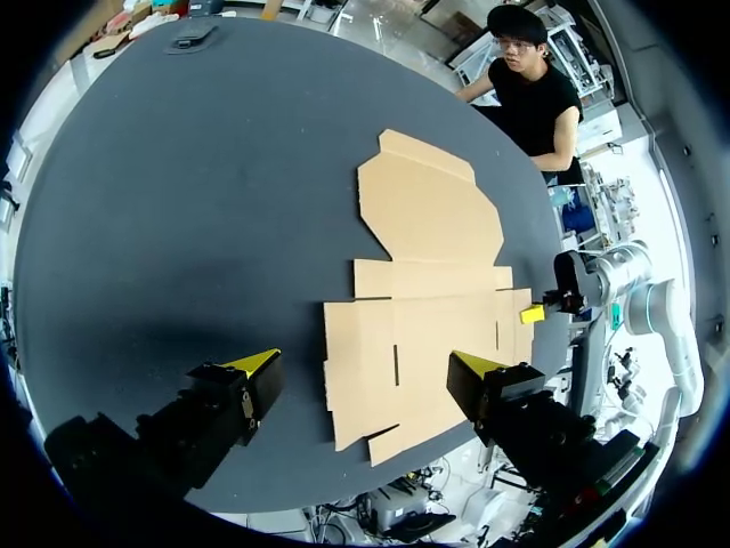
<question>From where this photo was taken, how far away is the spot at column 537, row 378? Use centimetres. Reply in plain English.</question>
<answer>The distance from the camera to the spot at column 537, row 378 is 6.1 cm.</answer>
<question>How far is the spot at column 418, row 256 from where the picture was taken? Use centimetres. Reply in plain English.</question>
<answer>The camera is separated from the spot at column 418, row 256 by 26.5 cm.</answer>
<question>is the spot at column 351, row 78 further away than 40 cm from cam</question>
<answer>No</answer>
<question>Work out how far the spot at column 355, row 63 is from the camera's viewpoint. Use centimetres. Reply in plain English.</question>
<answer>The distance from the camera to the spot at column 355, row 63 comes out to 29.0 cm.</answer>
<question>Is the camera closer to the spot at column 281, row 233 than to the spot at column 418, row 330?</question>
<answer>Yes</answer>
